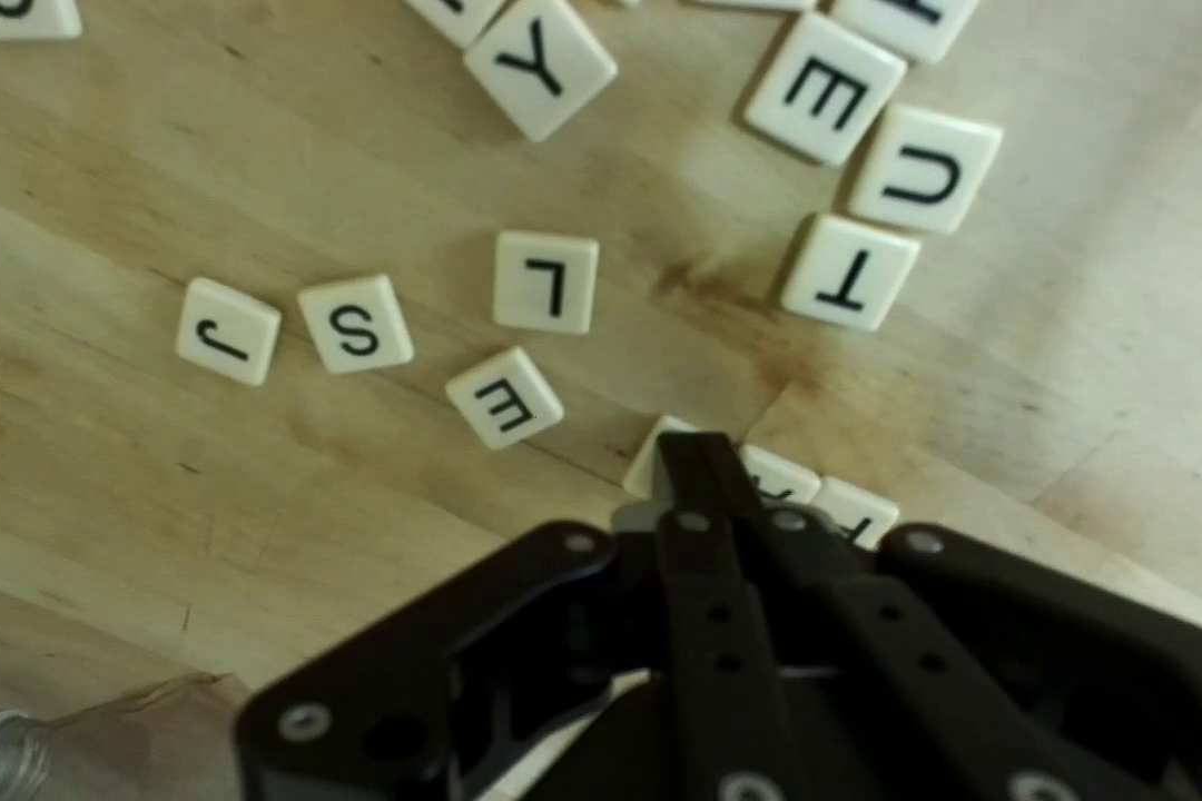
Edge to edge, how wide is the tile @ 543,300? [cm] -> I'd estimate 1.9 cm.
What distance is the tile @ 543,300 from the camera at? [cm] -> That's 15.5 cm.
